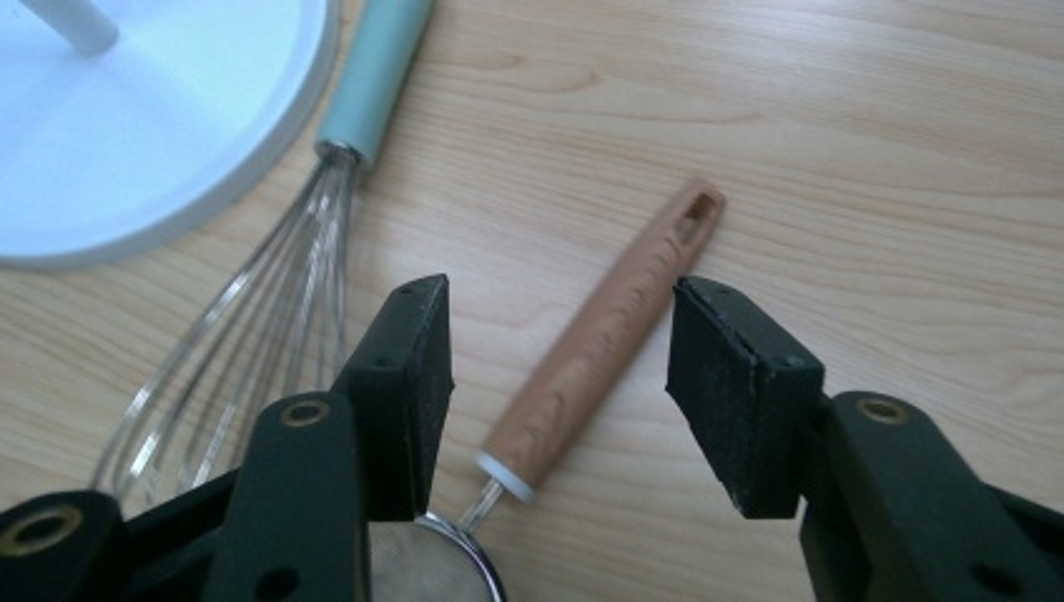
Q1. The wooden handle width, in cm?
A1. 2.3 cm.

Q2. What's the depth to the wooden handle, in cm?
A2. 17.1 cm.

